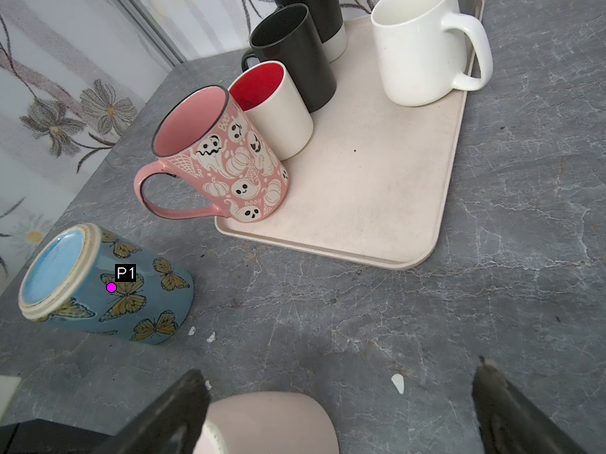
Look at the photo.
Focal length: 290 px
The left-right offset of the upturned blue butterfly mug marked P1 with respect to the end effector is 7.7 inches left.
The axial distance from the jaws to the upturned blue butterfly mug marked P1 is 5.5 inches.
